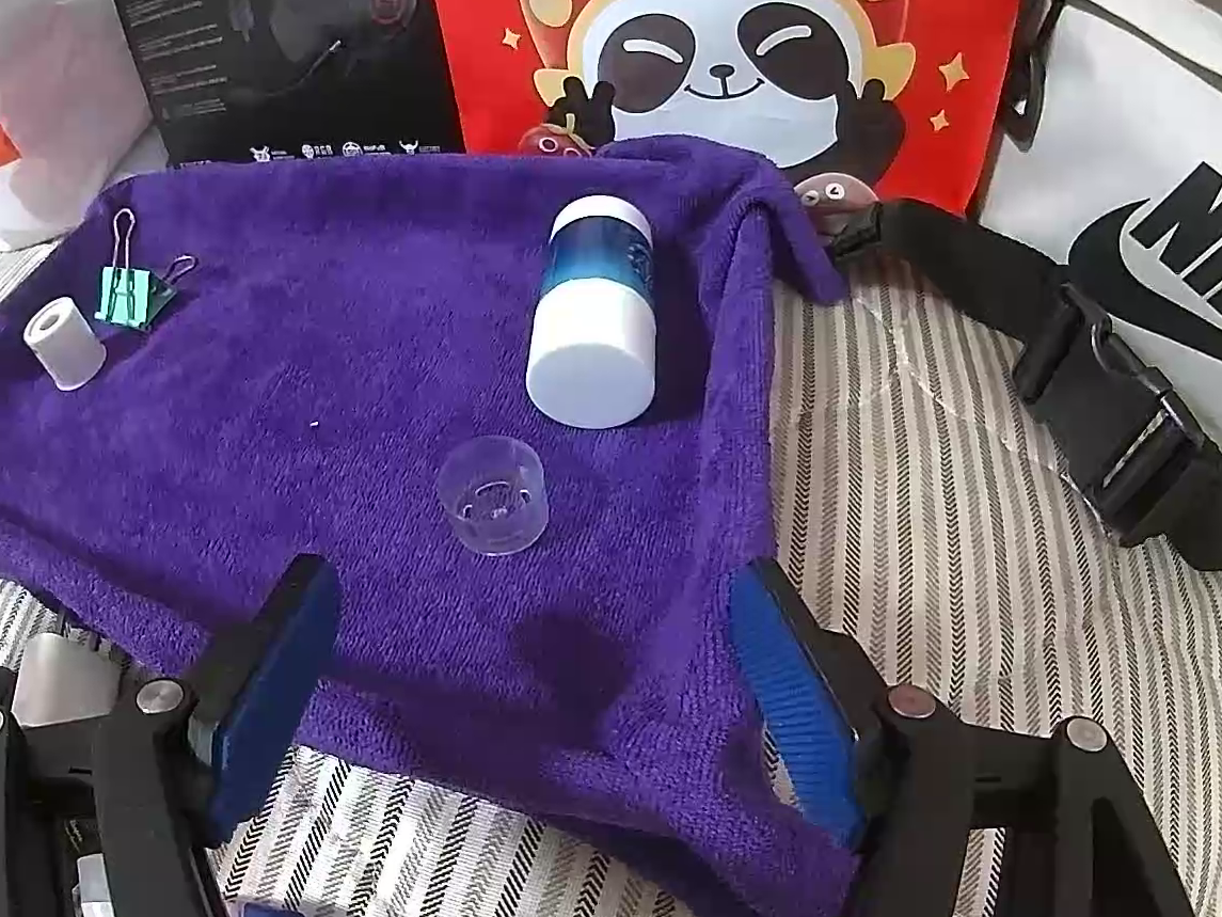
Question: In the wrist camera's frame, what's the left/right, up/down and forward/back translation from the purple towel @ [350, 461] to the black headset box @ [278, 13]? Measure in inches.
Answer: 2.7 left; 8.1 up; 2.7 forward

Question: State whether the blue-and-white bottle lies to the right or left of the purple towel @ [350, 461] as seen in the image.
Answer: right

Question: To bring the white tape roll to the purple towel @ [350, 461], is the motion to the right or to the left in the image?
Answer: right

